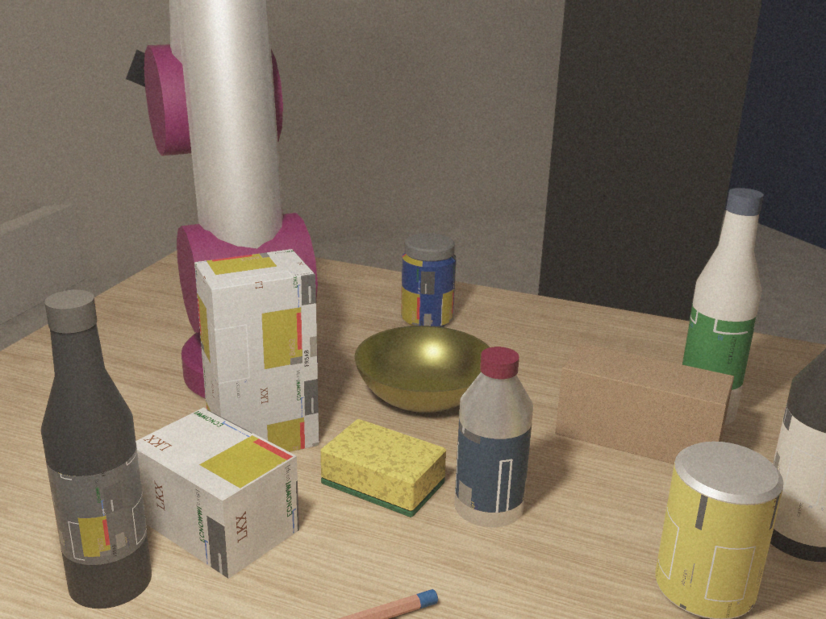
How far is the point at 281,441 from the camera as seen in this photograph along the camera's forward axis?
32.76 inches

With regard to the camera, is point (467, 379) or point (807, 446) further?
point (467, 379)

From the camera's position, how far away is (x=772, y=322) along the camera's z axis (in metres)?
3.158

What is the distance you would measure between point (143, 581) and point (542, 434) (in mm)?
395

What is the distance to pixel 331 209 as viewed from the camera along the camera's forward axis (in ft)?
12.229

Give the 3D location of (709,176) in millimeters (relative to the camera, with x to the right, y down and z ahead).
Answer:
(700, -313, 2152)

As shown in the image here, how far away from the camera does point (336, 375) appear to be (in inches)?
38.37

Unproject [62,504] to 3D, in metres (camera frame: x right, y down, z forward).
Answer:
(-0.239, 0.133, 0.621)

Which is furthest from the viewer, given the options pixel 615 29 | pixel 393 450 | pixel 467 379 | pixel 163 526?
pixel 615 29

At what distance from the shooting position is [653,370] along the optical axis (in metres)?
0.851

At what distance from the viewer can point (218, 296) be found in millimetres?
749

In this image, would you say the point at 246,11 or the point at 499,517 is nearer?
the point at 499,517

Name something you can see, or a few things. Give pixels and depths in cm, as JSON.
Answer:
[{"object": "box", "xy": [260, 345], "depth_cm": 78.4}, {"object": "sponge", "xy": [383, 467], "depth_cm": 76.1}]

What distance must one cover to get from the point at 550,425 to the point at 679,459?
0.810ft

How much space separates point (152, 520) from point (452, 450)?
0.276 meters

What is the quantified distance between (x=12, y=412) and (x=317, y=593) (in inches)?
15.86

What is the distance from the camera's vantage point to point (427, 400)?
86.4 cm

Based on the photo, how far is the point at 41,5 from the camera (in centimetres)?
292.7
